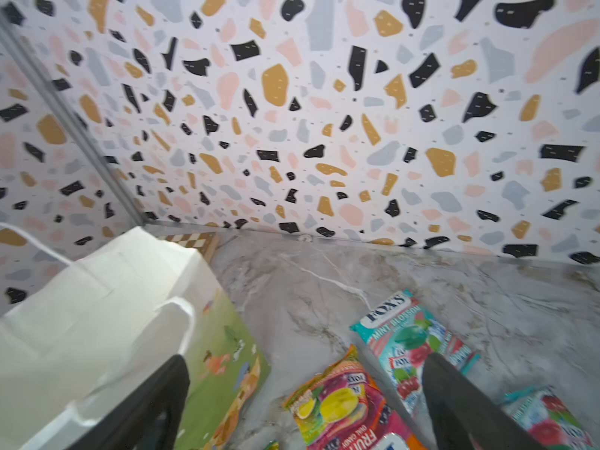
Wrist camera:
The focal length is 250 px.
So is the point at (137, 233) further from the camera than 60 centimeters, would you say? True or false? False
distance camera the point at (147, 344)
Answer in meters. That's 0.202 meters.
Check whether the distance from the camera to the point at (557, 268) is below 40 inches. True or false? True
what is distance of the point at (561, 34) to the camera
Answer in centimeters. Somewhere near 29.8 centimeters.
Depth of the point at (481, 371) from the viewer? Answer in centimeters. It's 36.1 centimeters away.
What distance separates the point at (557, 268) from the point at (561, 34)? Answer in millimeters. About 362 millimeters apart.
